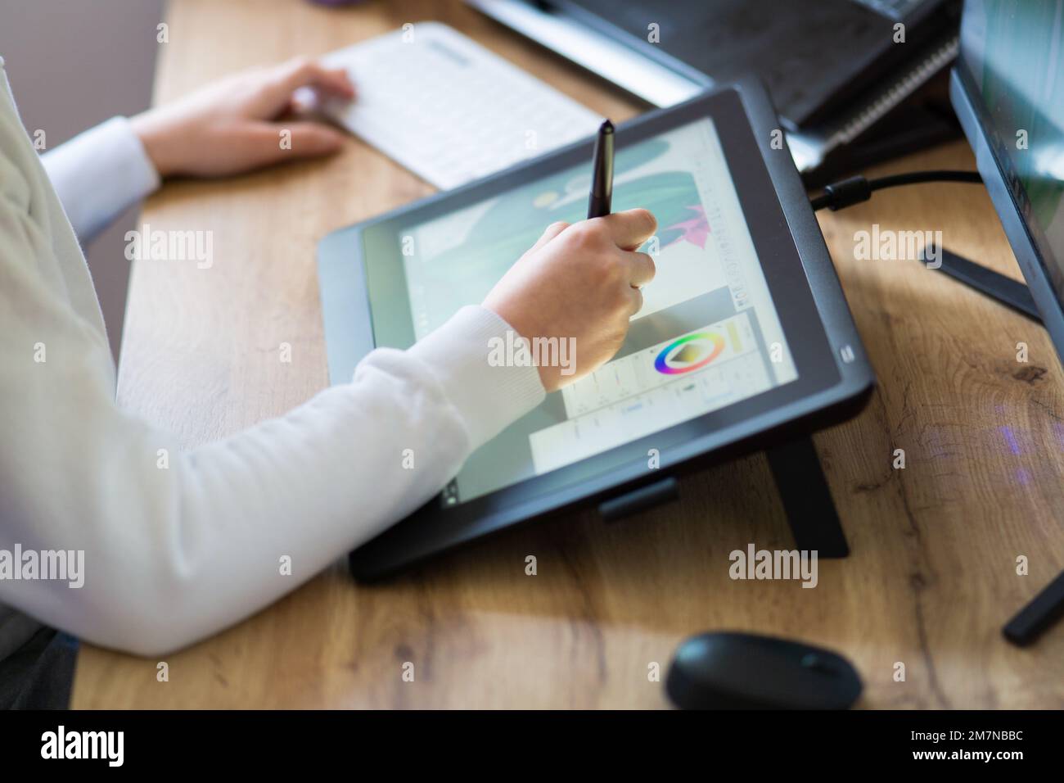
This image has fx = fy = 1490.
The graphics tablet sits 939 mm from the camera.
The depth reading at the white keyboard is 1282 mm.
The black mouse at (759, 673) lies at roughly 824 mm from the camera.
